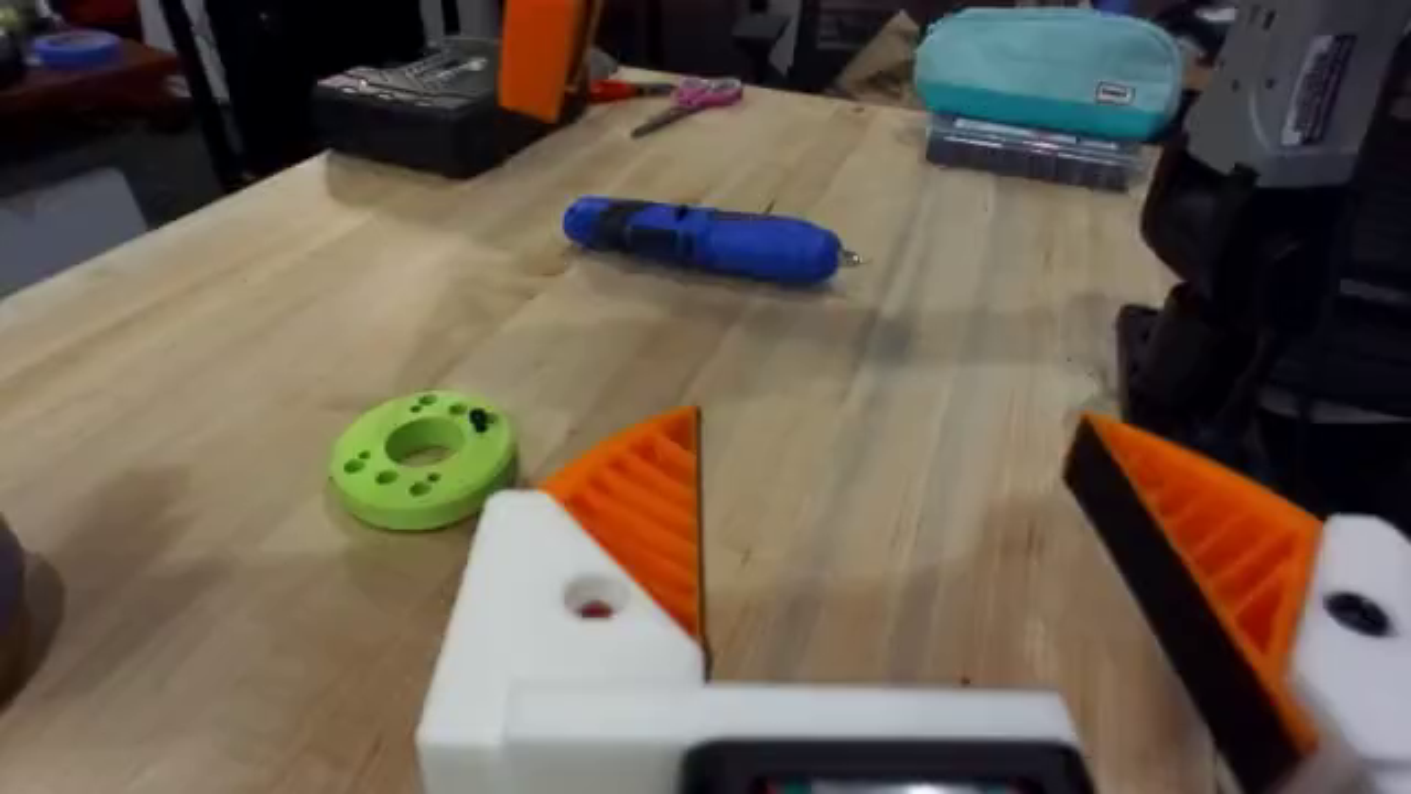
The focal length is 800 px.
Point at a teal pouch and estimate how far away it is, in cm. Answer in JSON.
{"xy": [1070, 69], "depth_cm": 72.6}
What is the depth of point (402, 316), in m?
0.532
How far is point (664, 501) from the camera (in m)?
0.163
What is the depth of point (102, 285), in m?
0.553
